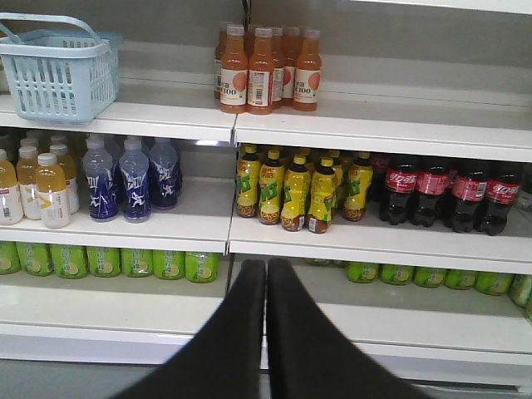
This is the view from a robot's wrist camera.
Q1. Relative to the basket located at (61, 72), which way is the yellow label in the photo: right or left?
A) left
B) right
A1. B

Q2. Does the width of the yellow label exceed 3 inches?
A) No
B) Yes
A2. A

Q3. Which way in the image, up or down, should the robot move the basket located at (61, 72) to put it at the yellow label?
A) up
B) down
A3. B

